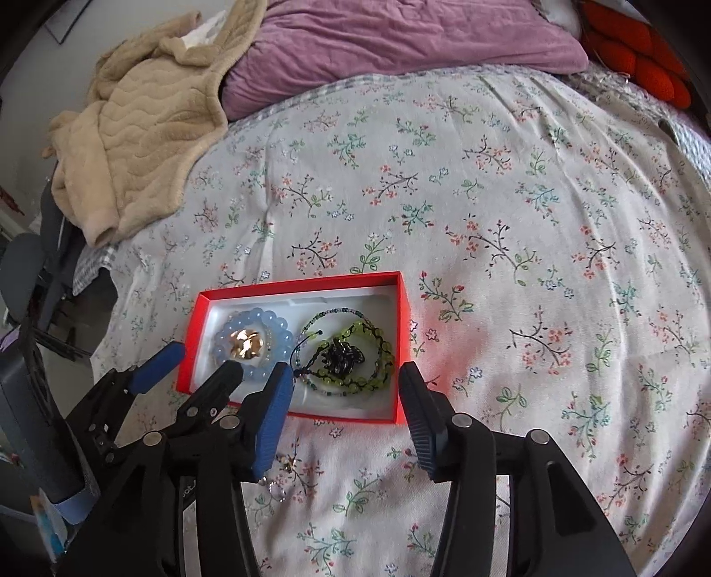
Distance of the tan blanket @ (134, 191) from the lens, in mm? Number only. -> 478
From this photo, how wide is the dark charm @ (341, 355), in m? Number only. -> 0.021
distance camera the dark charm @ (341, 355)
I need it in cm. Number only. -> 17.2
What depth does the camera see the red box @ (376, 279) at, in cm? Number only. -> 17.7
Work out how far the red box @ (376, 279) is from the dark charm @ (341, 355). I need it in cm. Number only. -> 5.4
